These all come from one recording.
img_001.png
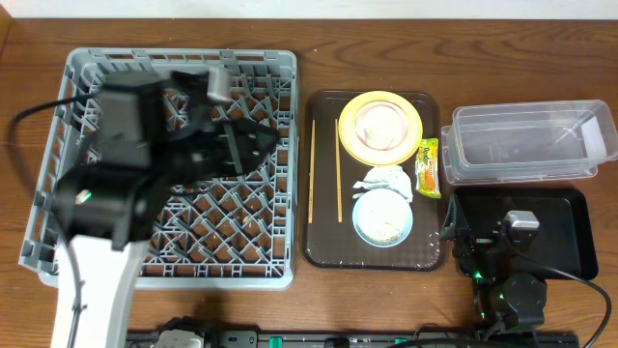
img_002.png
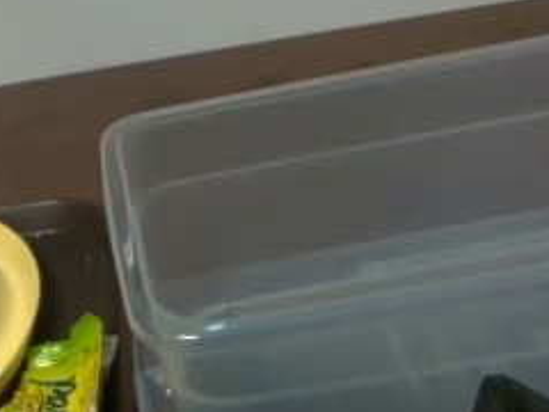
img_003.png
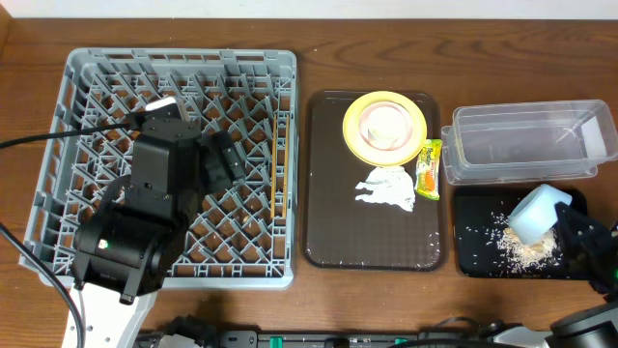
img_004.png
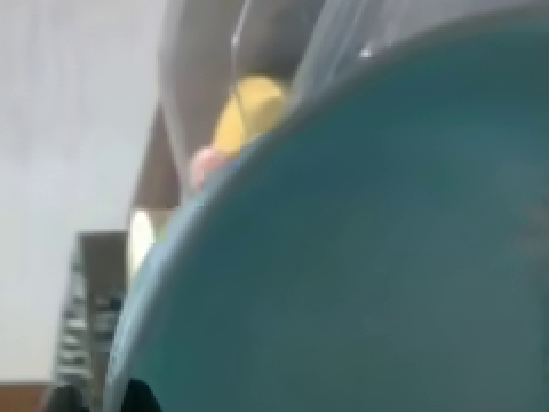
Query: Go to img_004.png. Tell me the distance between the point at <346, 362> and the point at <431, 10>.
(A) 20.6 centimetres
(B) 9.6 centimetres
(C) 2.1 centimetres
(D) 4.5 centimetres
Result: A
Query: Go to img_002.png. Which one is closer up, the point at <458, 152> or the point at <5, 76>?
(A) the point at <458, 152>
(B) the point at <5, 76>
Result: A
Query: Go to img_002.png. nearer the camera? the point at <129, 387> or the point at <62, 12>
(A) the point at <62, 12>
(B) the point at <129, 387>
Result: B
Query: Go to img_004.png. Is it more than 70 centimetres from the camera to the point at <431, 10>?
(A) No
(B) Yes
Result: A
